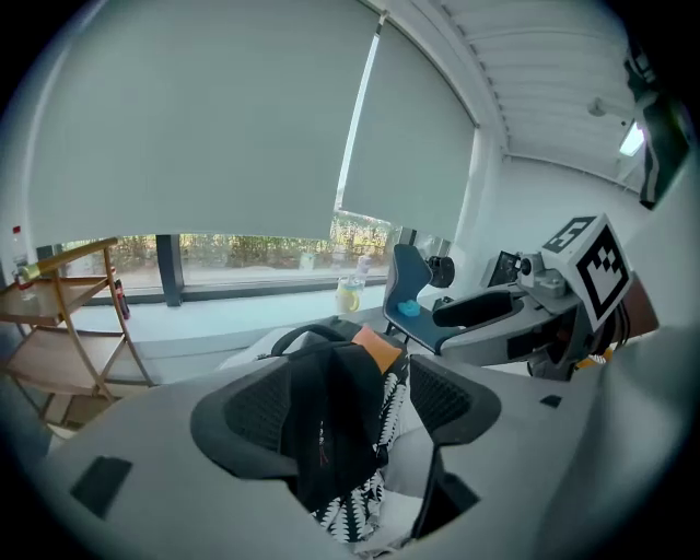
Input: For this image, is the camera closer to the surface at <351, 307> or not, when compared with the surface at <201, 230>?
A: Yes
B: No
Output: B
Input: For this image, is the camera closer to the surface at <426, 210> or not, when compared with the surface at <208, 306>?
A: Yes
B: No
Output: B
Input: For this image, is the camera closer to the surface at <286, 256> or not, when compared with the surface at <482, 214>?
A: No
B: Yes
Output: B
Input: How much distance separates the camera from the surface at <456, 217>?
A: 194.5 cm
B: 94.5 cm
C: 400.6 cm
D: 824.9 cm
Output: A
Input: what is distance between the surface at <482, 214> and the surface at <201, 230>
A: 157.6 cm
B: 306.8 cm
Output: B
